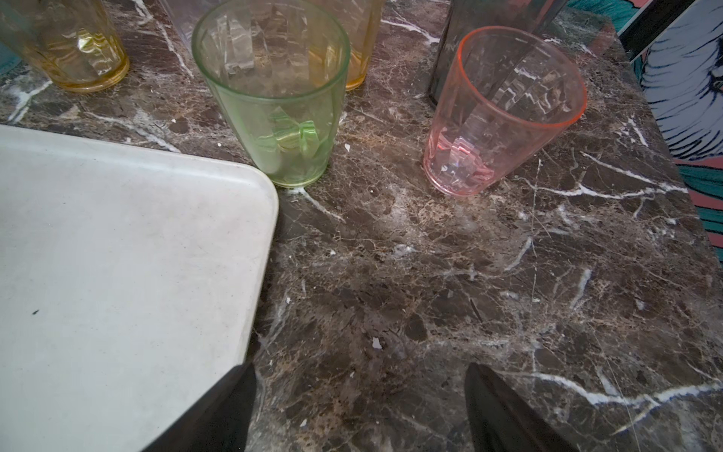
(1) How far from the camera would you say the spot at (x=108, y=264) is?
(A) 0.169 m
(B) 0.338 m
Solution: A
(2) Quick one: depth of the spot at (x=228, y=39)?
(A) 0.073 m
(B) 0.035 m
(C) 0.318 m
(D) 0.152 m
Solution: D
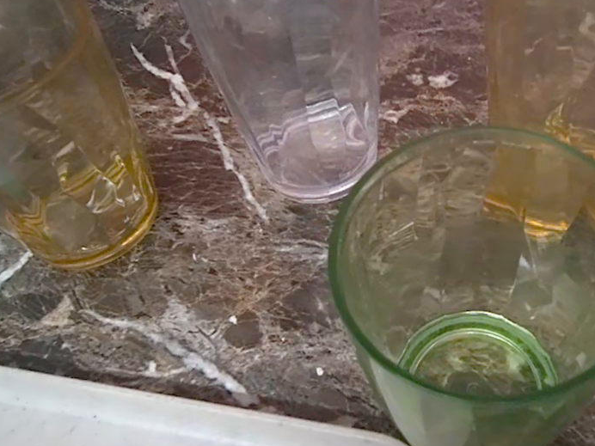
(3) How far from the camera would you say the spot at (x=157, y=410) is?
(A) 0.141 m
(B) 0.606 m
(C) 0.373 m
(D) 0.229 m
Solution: D
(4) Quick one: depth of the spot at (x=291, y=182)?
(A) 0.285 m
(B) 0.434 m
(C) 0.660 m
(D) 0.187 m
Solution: A
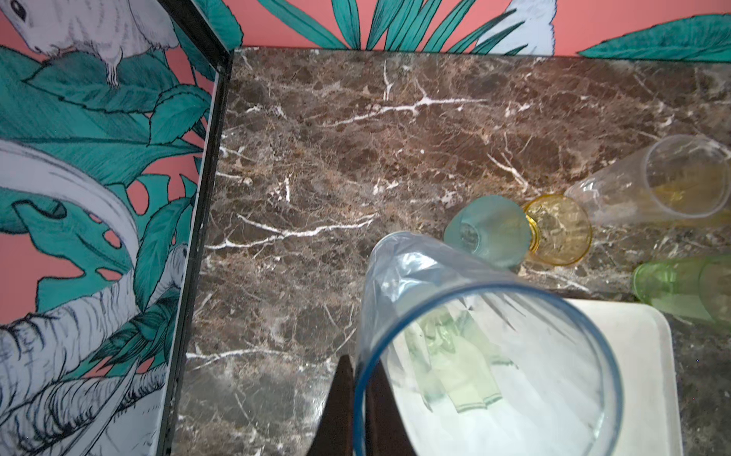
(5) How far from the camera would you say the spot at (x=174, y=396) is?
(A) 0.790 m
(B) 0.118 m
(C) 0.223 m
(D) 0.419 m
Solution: D
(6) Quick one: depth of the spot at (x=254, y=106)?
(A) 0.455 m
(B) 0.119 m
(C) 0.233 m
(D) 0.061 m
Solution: A
